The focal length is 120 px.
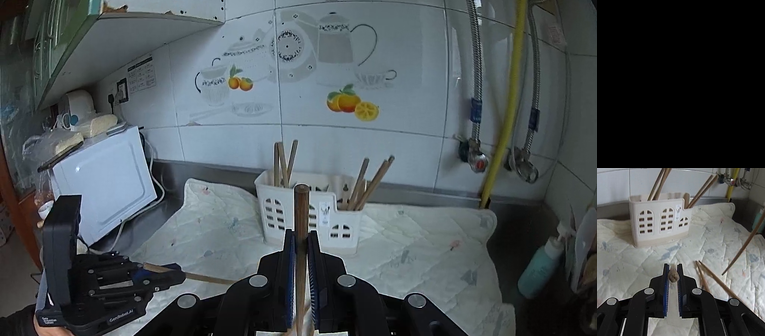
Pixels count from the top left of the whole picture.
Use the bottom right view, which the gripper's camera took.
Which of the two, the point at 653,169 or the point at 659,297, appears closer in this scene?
the point at 659,297

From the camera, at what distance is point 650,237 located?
346 millimetres

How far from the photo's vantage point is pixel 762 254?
1.251 ft

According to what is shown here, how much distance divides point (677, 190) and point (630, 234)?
0.769 feet

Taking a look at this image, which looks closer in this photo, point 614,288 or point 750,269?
point 614,288

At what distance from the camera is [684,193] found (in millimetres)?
376

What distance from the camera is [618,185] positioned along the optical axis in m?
0.308

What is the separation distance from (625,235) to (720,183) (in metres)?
0.455

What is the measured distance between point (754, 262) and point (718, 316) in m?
0.366

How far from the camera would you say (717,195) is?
1.660 ft

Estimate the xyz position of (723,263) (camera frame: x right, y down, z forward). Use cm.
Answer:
(12.4, 3.5, 34.1)

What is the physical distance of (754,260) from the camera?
0.359 meters

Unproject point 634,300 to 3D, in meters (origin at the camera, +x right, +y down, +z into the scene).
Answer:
(-0.029, 0.032, 0.070)

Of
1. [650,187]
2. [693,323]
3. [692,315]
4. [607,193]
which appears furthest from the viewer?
[650,187]

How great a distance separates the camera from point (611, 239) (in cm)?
35.6

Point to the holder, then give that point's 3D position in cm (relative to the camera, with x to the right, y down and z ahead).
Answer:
(660, 223), at (-5.7, -8.0, 33.1)

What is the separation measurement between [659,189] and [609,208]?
19.0cm

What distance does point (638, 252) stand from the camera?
33.3cm
